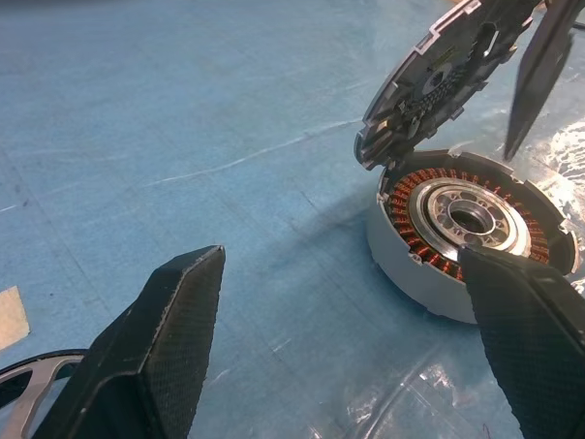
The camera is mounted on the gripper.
(1) pixel (178, 224) further than 100 mm from cam
Reply YES or NO.
Solution: YES
(2) Could you estimate how far pixel (217, 80) is from the camera in millimetres? Answer in a sentence.
Solution: Its depth is about 295 mm.
(3) Is pixel (272, 414) less than 200 mm out from the lens? Reply YES or NO.
Solution: YES
(4) Estimate the distance from the camera to pixel (351, 255). (in millimetres) Tell me briefly.
Solution: Maybe 193 mm.
(5) how far pixel (298, 286) from pixel (351, 255)
(in millimetres) Tell me briefly.
Solution: Looks like 34 mm.
(6) How far is pixel (217, 80) located from pixel (308, 49) in millimetres? Tell me briefly.
Solution: Roughly 102 mm.
(7) Find the depth of pixel (308, 49). (in millimetres) Tell me briefly.
Solution: Maybe 348 mm.
(8) What's the range from the camera to pixel (298, 286) in millimetres? Answer in a sentence.
Solution: That's 178 mm.
